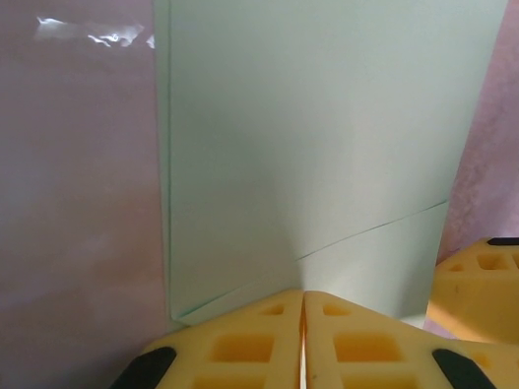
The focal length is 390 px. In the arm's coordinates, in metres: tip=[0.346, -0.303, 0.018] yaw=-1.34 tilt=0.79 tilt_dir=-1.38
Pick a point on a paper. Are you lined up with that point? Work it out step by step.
Paper: at (317, 105)
Where the gripper would land if lowered straight down: (299, 304)
Gap right in the picture ~ 0.006 m
Gap up in the picture ~ 0.050 m
Picture right, in the arm's axes = (cos(yaw), sin(yaw)) = (cos(-1.34), sin(-1.34)) = (0.229, -0.973)
Picture up, in the arm's axes = (-sin(yaw), cos(yaw)) = (0.973, 0.229)
Move = gap right * picture right + gap up * picture up = 0.006 * (0.229, -0.973) + 0.050 * (0.973, 0.229) = (0.050, 0.006) m
Goal = tip + move = (0.346, -0.303) + (0.050, 0.006) = (0.396, -0.297) m
Length of the move = sqrt(0.050**2 + 0.006**2) = 0.050 m
Lined up (within 0.02 m)? 0.050 >= 0.02, so no
